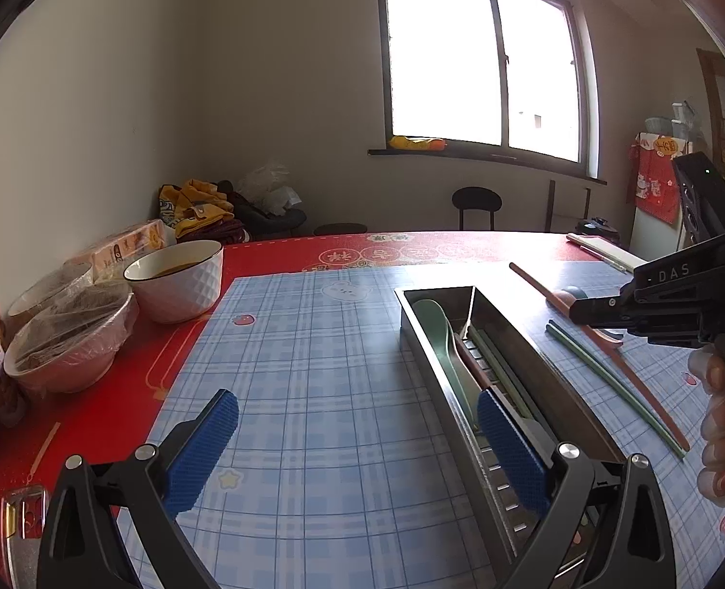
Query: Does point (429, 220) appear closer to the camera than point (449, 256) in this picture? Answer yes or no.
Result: no
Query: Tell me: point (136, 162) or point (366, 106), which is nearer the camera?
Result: point (136, 162)
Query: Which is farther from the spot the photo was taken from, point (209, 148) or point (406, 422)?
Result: point (209, 148)
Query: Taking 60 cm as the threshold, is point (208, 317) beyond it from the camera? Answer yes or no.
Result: no
